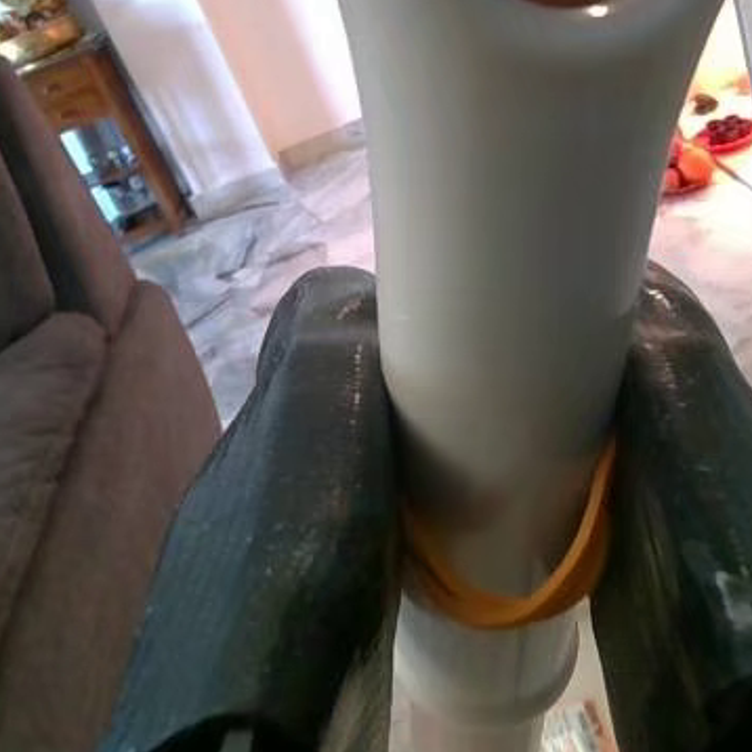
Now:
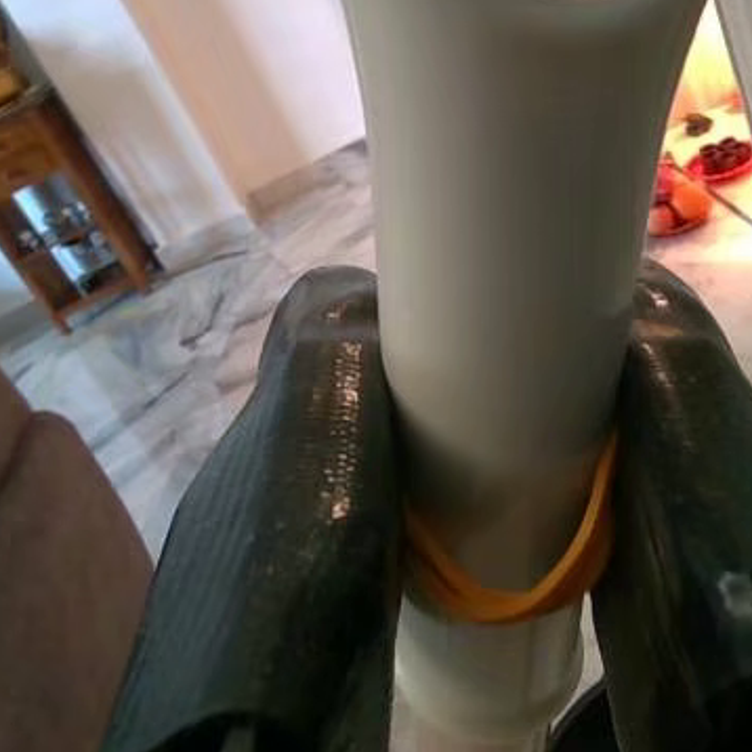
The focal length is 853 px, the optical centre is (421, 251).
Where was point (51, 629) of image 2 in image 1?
[163, 438]
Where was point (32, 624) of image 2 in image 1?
[150, 430]
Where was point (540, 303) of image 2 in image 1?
on the gripper
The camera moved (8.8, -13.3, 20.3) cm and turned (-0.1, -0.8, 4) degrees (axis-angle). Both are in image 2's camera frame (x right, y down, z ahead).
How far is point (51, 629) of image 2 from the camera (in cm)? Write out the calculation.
Same point in image 1: (163, 438)
Lens distortion: small
Corrected for the turn = (163, 438) rotated by (0.1, 0.8, -4) degrees = (190, 453)
Disparity in y = 453 - 629 = -176 px
Pixels from centre = 453 - 251 = 202 px
Depth = (focal length × move down - pixels from centre × move ahead) / disparity = (853 × (-13.3) - 202 × 20.3) / (-176) = (-11344.9 - 4100.6) / (-176) = -15445.5 / (-176) = 87.8 cm
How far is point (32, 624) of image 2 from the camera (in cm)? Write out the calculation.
Same point in image 1: (150, 430)
Lens distortion: small
Corrected for the turn = (150, 430) rotated by (0.1, 0.8, -4) degrees = (176, 446)
Disparity in y = 446 - 624 = -178 px
Pixels from centre = 446 - 251 = 195 px
Depth = (focal length × move down - pixels from centre × move ahead) / disparity = (853 × (-13.3) - 195 × 20.3) / (-178) = (-11344.9 - 3958.5) / (-178) = -15303.4 / (-178) = 86.0 cm
